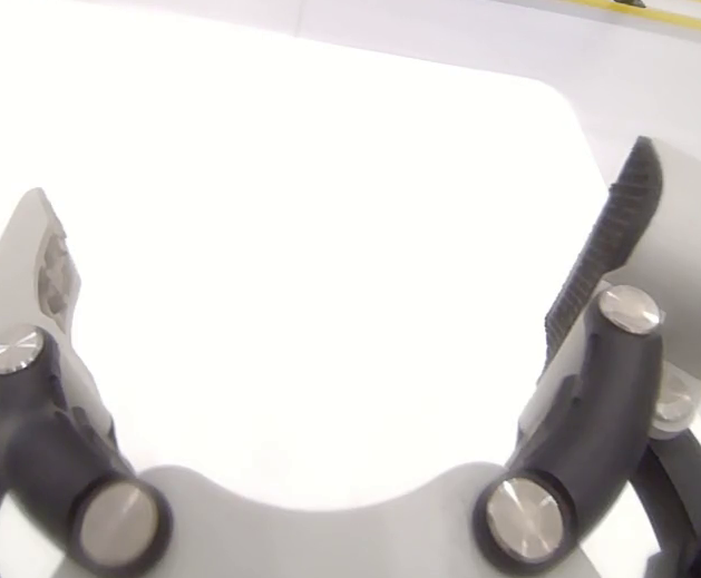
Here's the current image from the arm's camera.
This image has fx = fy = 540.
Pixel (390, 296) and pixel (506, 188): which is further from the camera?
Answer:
I'd go with pixel (506, 188).
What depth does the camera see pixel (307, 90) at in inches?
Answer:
That's 13.7 inches.
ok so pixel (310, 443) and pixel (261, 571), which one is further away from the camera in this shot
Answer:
It would be pixel (310, 443).
